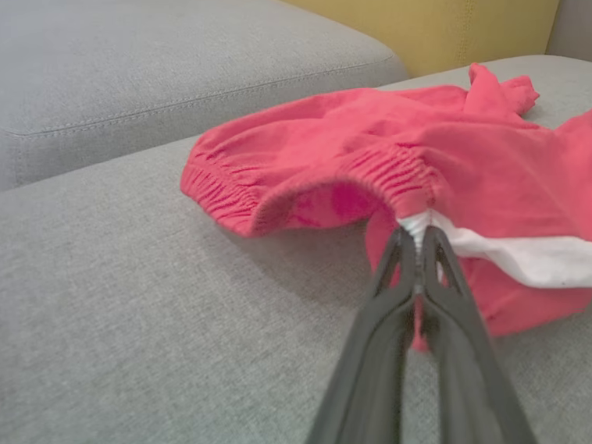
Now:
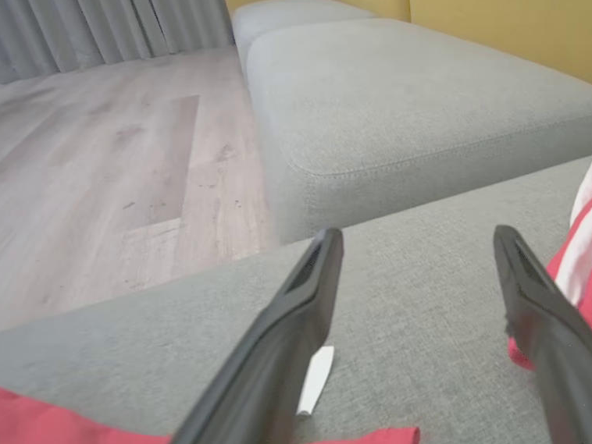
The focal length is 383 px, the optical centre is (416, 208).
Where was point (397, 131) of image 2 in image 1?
[133, 80]
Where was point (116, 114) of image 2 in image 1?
out of view
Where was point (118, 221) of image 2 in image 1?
out of view
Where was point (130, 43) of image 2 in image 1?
out of view
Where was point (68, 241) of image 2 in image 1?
out of view
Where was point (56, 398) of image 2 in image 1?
out of view
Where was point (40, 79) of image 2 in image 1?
out of view
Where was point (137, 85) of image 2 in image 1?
out of view
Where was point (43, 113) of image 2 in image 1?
out of view
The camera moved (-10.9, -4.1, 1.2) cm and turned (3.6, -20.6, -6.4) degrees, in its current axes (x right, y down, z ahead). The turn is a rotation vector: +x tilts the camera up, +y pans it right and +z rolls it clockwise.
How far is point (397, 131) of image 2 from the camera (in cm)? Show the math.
Same point in image 1: (133, 80)
Lens distortion: too large to triangulate
Depth ≈ 50.1 cm
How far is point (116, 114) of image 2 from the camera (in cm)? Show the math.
Same point in image 1: out of view, so can't triangulate
Depth ≈ 172.0 cm
